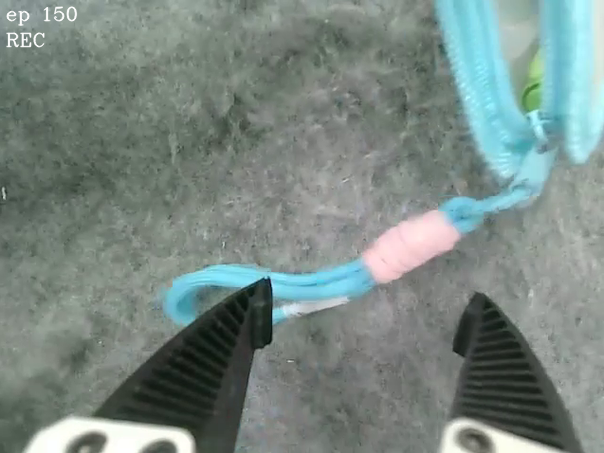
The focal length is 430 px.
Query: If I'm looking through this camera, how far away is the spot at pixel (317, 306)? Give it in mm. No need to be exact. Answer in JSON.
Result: {"estimate_mm": 204}
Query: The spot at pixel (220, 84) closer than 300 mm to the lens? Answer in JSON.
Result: {"estimate": true}
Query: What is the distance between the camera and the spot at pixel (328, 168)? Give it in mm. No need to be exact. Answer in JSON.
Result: {"estimate_mm": 209}
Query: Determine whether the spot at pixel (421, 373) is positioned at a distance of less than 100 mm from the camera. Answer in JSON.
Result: {"estimate": false}
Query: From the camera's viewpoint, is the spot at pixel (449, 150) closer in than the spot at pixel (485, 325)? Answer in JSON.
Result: {"estimate": false}
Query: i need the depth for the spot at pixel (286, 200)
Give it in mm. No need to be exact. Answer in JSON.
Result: {"estimate_mm": 204}
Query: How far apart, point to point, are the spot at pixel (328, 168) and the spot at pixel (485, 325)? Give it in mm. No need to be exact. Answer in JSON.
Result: {"estimate_mm": 120}
